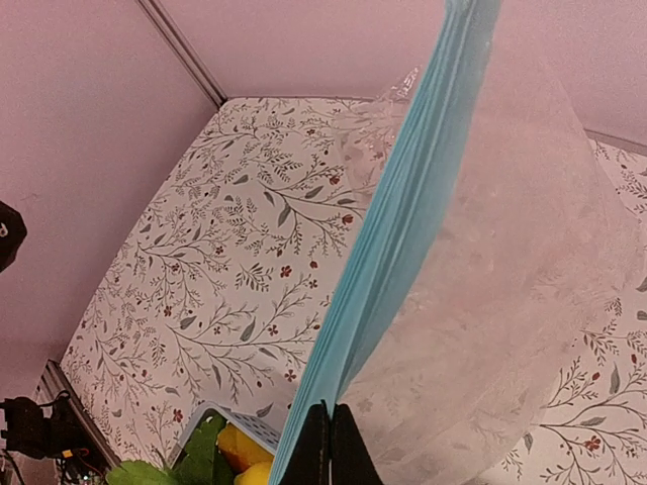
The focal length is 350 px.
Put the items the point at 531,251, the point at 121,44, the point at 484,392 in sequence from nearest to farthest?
the point at 484,392
the point at 531,251
the point at 121,44

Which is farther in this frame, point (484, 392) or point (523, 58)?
point (523, 58)

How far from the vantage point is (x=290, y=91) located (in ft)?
2.17

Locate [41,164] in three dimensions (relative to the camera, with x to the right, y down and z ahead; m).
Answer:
(-0.523, -0.141, 0.477)

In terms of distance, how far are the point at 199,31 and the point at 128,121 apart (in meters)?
0.24

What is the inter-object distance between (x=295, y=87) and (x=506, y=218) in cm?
48.0

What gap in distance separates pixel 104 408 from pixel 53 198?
0.40 metres

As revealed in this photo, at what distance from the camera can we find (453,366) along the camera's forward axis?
31.5cm

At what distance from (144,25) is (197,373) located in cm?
68.3

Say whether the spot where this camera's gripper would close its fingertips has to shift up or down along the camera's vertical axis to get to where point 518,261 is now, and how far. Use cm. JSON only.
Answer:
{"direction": "up", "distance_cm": 2.9}

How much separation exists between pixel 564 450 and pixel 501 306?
0.17 m

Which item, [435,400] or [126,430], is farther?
[126,430]

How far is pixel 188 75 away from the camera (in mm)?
700

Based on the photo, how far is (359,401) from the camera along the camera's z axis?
1.083ft

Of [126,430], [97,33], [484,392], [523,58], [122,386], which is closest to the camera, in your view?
[484,392]

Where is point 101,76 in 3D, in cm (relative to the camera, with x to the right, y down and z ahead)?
(-44.1, -32.4, 52.8)

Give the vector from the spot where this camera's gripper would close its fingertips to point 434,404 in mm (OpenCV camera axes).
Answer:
(106, 110, 209)

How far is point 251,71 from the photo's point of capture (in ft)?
2.14

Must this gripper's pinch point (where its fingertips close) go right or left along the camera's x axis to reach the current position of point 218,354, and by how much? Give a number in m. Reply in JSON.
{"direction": "left", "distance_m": 0.140}

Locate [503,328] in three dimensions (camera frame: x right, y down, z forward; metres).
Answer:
(0.184, 0.091, 0.314)

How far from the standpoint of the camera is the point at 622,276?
28.2cm

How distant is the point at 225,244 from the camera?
51.0 cm

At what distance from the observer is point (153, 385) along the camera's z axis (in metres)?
0.43

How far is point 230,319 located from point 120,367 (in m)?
0.23

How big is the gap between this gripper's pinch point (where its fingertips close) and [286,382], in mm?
301

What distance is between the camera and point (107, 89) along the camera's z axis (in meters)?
0.55
